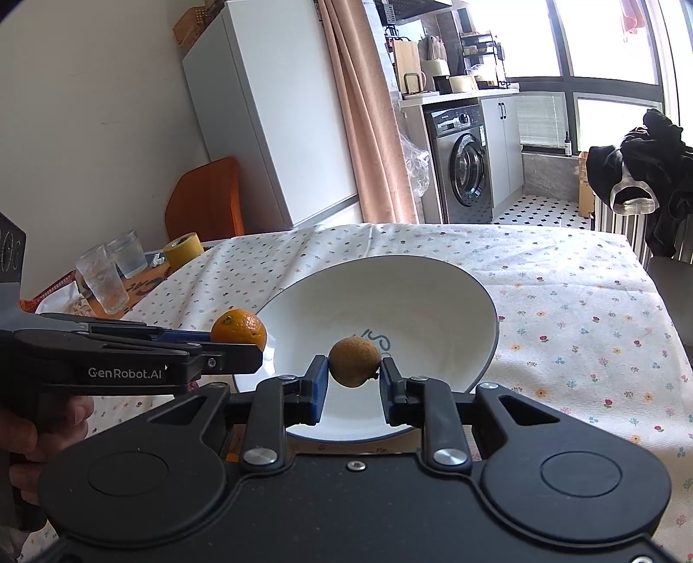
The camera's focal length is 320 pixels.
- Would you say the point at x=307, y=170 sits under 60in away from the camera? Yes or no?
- Yes.
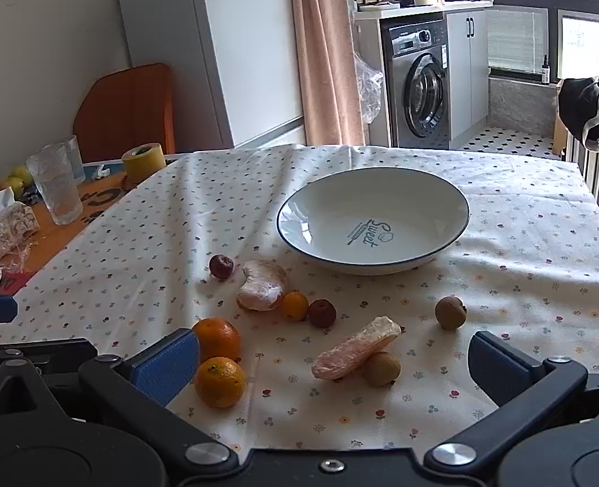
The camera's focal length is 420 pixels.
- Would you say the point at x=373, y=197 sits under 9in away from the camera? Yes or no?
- No.
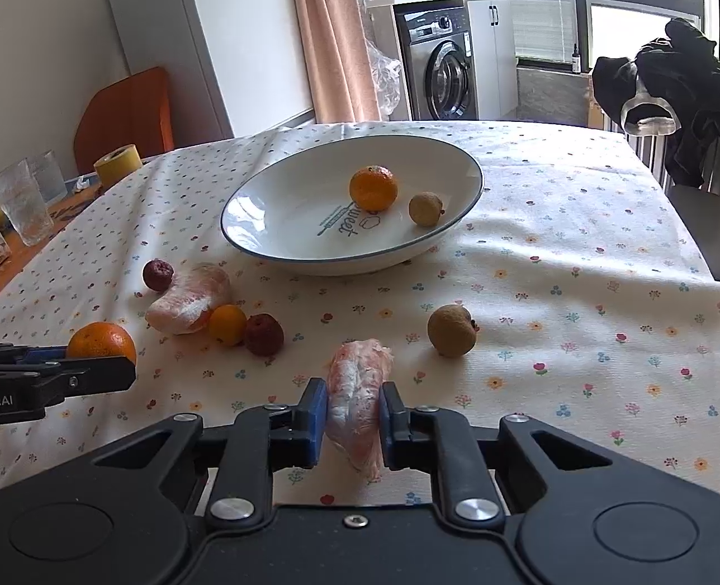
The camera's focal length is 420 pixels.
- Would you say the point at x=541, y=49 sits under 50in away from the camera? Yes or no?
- No.
